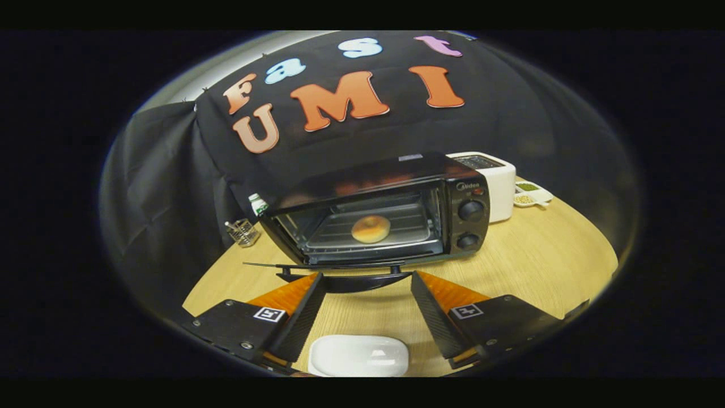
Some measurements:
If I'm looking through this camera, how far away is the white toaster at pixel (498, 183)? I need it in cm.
Around 29.7 cm.
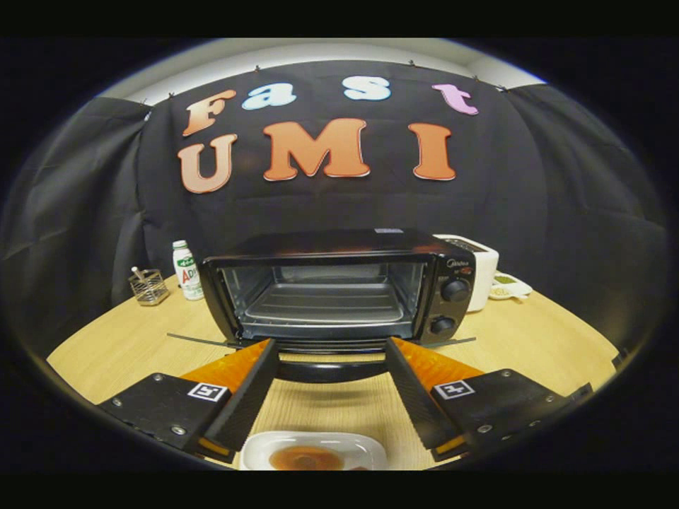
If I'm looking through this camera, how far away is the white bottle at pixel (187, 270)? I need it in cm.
Around 55.6 cm.
